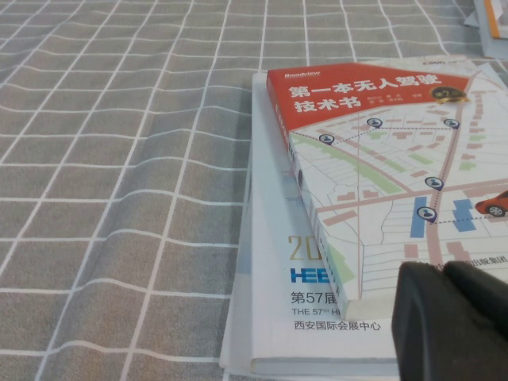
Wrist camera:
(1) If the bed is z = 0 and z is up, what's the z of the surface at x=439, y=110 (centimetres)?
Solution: around 3.5 cm
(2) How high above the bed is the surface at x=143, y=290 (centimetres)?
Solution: around 0.0 cm
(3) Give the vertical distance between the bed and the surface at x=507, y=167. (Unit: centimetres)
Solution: around 3.3 cm
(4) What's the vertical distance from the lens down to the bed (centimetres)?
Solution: around 21.8 cm
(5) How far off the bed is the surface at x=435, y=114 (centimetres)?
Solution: around 3.4 cm
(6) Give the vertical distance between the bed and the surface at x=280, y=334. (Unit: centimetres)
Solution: around 1.6 cm
